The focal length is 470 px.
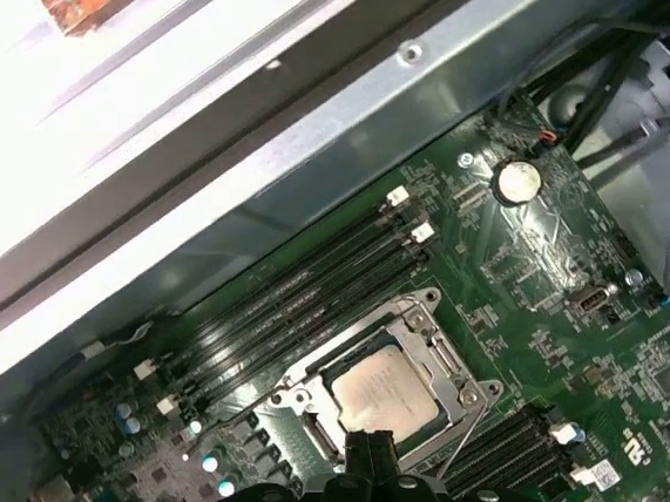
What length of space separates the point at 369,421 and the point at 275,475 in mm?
55

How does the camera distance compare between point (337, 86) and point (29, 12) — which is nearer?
point (337, 86)

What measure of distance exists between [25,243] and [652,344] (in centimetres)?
26.0

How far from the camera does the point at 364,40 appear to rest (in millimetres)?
84

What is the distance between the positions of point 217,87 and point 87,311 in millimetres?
202

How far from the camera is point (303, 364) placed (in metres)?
0.233

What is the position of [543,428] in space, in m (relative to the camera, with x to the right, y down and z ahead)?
(0.100, 0.085, 0.218)

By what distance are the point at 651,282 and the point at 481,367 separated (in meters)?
0.093

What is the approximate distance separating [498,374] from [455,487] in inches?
2.34

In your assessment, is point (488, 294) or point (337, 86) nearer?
point (337, 86)

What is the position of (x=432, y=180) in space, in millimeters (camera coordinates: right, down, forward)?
(49, -35, 233)

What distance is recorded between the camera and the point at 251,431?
0.762 ft

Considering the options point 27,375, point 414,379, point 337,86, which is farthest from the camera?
point 414,379

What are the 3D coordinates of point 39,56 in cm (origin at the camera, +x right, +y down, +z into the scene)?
(-17.0, -11.2, 27.1)

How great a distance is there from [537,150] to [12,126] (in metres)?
0.289

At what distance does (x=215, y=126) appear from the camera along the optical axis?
0.086m

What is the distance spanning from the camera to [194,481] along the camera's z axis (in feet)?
0.776

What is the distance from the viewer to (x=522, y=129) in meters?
0.216

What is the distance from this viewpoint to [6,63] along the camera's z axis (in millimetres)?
272

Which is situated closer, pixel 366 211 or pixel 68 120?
pixel 366 211

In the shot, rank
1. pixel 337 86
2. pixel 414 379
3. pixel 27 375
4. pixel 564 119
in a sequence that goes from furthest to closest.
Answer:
1. pixel 564 119
2. pixel 414 379
3. pixel 27 375
4. pixel 337 86

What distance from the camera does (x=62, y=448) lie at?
236 mm

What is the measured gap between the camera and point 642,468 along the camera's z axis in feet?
0.732
